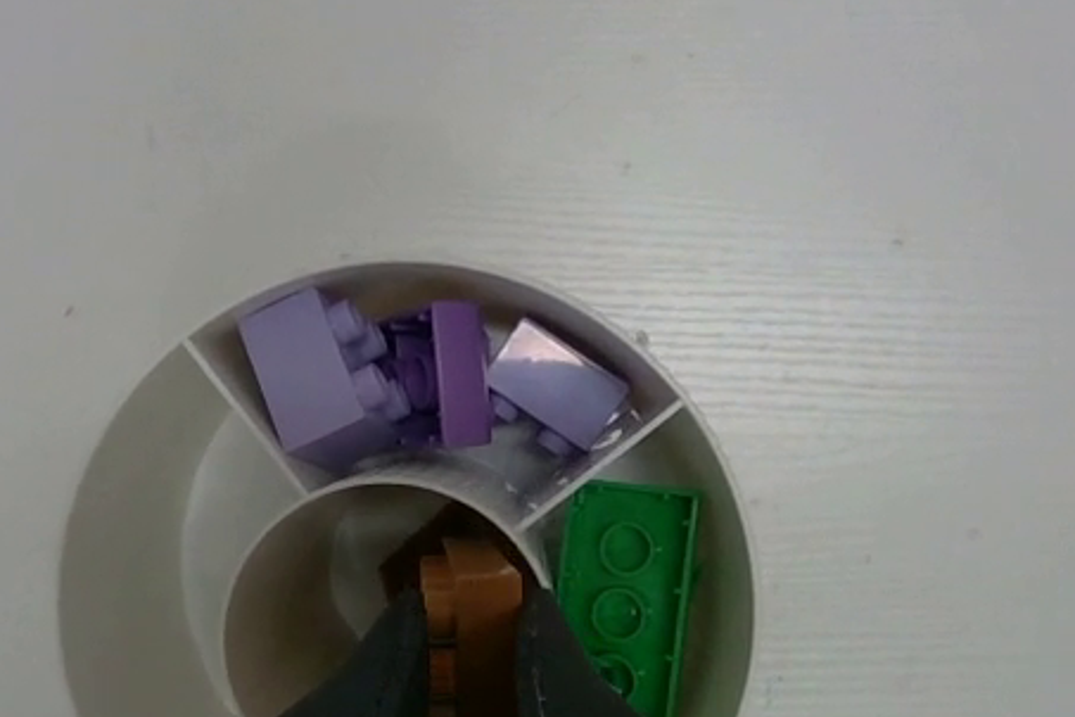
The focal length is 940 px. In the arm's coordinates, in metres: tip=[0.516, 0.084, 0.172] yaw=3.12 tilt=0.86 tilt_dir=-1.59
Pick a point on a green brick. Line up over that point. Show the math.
Green brick: at (632, 533)
Spot straight below the gripper: (479, 612)
Error right in the image ≈ 0.034 m
Error up in the image ≈ 0.009 m
Image right, in the arm's axes = (cos(yaw), sin(yaw)) = (cos(3.12), sin(3.12)) = (-1.000, 0.022)
Image up, in the arm's axes = (-sin(yaw), cos(yaw)) = (-0.022, -1.000)
Move = error right × image right + error up × image up = 0.034 × (-1.000, 0.022) + 0.009 × (-0.022, -1.000) = (-0.034, -0.008) m
Goal = tip + move = (0.516, 0.084) + (-0.034, -0.008) = (0.482, 0.076) m
Length of the move = √((-0.034)² + (-0.008)²) = 0.035 m
Lined up to begin with (within 0.02 m)? 0.035 ≥ 0.02, so no
